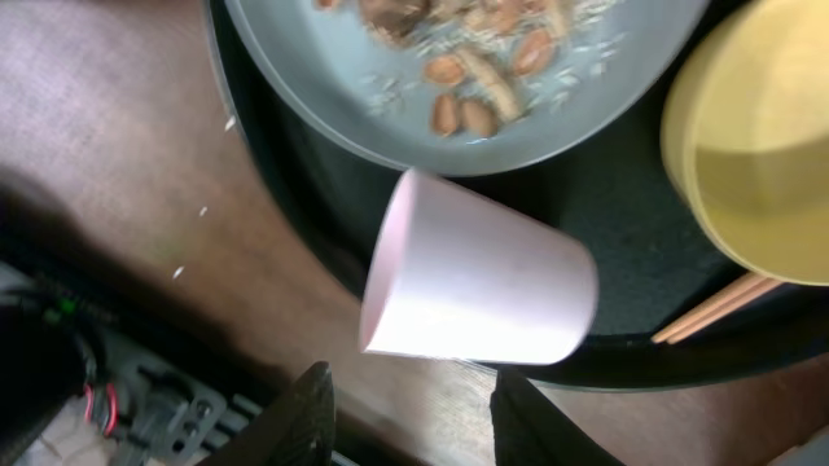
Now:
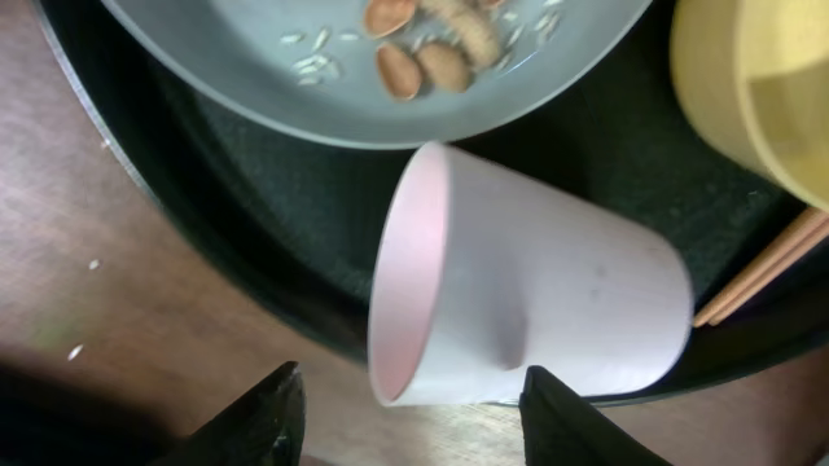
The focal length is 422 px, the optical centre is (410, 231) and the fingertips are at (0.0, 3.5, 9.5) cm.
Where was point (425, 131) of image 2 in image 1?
[452, 163]
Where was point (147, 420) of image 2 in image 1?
[219, 332]
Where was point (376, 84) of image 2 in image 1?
[424, 122]
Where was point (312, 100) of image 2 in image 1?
[374, 126]
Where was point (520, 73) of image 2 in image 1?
[534, 131]
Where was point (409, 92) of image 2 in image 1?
[446, 131]
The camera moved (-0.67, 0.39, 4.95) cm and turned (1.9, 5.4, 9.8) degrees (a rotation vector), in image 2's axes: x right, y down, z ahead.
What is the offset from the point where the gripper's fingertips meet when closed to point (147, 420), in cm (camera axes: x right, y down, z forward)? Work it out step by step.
Match in image 1: (219, 332)
Lens distortion: small
With the camera's turn undone = (219, 332) rotated by (-1.9, -5.4, -9.8) degrees = (190, 389)
Parallax in x = 190 - 147 = 43 px
Pixels from centre = 190 - 410 = -220 px
Depth = (focal length * move right - pixels from centre * move ahead) / parallax = (422 * (-0.67) - (-220) * 4.95) / 43 = (-282.74 - (-1089)) / 43 = 806.26 / 43 = 18.8 cm
Right of the camera ~ -11.9 cm
Down from the camera ~ 8.5 cm
Offset = (right, down, depth) - fingertips = (-11.9, 8.5, 18.8) - (0.0, 3.5, 9.5) = (-11.9, 5.0, 9.3) cm
Between the fingers? no
